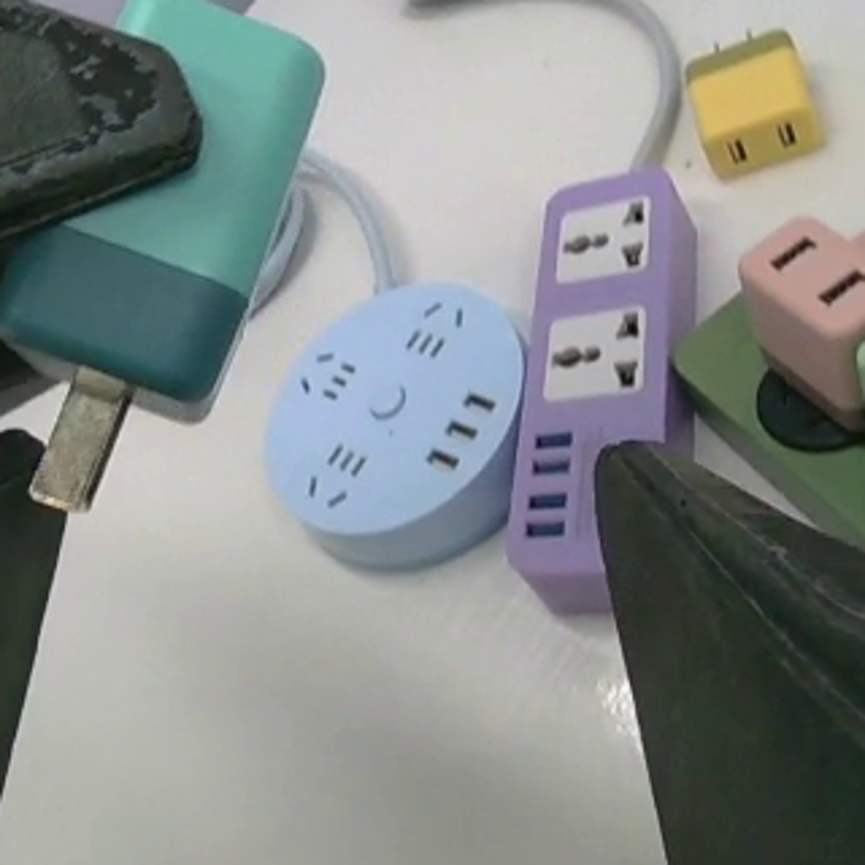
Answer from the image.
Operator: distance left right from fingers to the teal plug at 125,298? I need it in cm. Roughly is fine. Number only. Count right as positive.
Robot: -2
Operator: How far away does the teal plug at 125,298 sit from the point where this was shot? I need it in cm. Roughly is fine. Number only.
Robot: 12
